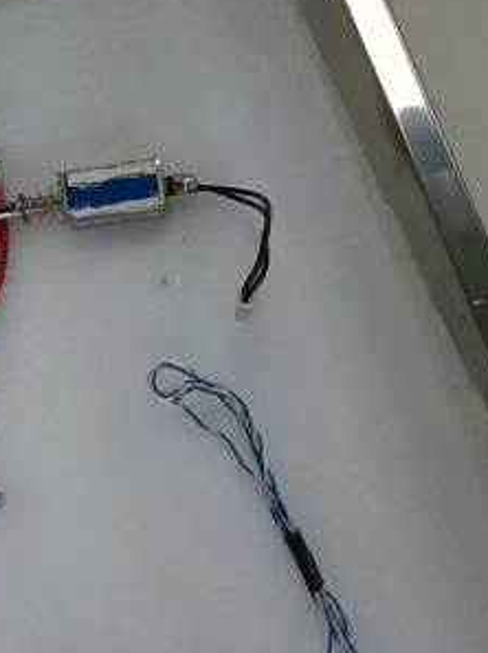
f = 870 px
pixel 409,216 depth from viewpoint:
26.6 centimetres
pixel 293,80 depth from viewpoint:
27.4 centimetres
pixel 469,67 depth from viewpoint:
28.0 centimetres
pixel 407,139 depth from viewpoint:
24.8 centimetres
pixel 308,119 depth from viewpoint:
27.4 centimetres
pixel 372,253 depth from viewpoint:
27.3 centimetres
